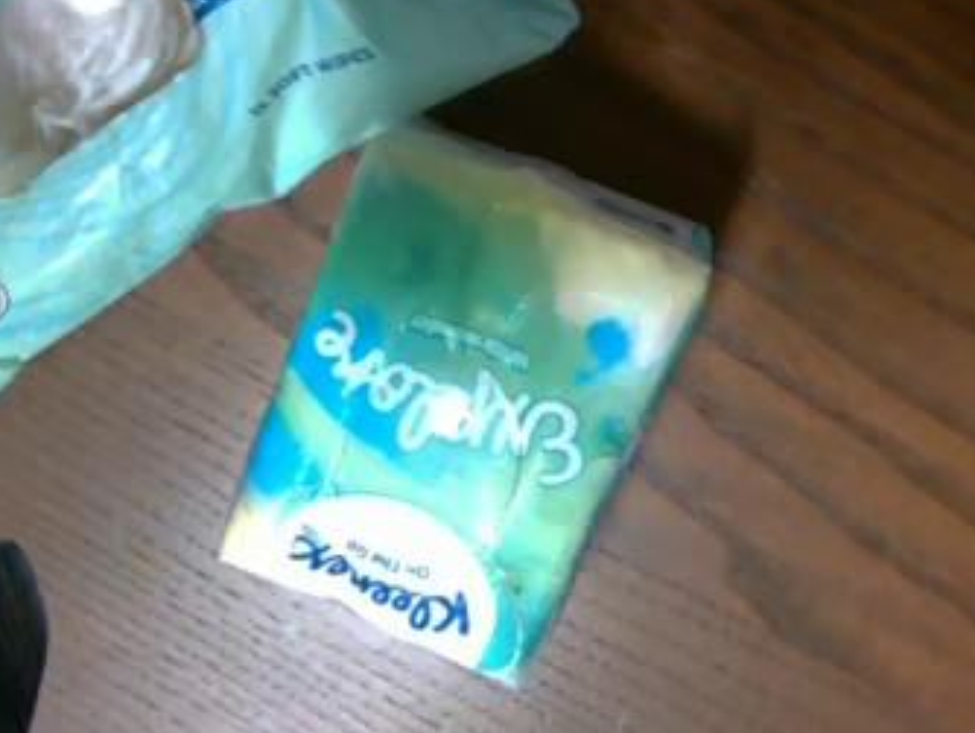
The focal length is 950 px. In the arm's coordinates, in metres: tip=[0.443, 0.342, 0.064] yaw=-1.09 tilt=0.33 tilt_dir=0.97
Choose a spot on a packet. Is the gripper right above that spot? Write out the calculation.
Packet: at (176, 4)
Going straight down, the gripper lands at: (541, 463)
Error right in the picture ≈ -0.045 m
Error up in the picture ≈ 0.062 m
Picture right, in the arm's axes = (cos(yaw), sin(yaw)) = (cos(-1.09), sin(-1.09)) = (0.462, -0.887)
Picture up, in the arm's axes = (-sin(yaw), cos(yaw)) = (0.887, 0.462)
Move = error right × picture right + error up × picture up = -0.045 × (0.462, -0.887) + 0.062 × (0.887, 0.462) = (0.034, 0.069) m
Goal = tip + move = (0.443, 0.342) + (0.034, 0.069) = (0.477, 0.411) m
Distance to move = √(0.034² + 0.069²) = 0.077 m
Lined up (within 0.02 m)? 0.077 ≥ 0.02, so no
